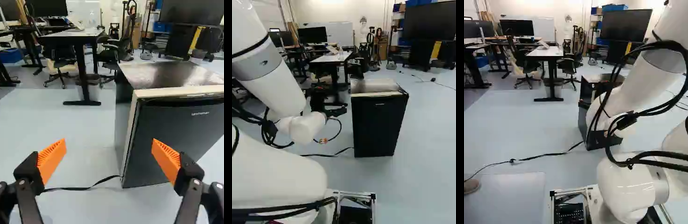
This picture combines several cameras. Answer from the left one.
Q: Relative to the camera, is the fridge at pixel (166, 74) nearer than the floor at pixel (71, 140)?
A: yep
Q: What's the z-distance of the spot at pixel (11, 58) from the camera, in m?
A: approximately 3.489 m
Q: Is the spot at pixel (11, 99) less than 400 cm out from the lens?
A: yep
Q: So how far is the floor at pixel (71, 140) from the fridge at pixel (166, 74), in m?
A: approximately 1.041 m
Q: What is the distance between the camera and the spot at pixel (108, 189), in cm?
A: approximately 81.3 cm
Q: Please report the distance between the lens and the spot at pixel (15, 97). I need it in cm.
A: approximately 185.0 cm
